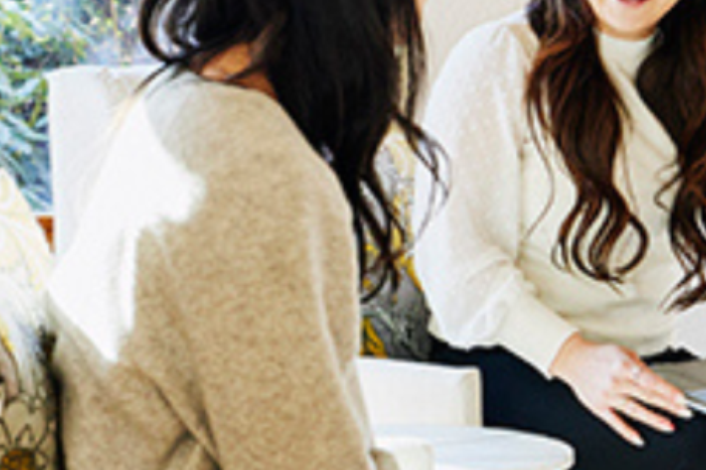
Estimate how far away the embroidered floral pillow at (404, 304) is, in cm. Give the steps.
Edges: (394, 126), (394, 359)
True size ~ 33.0 cm
Apparent size = 359 - 126 = 233 px
Focal length ~ 1690 px
Depth = focal length * true size / apparent size = 1690 * 33.0 / 233 = 239.4 cm
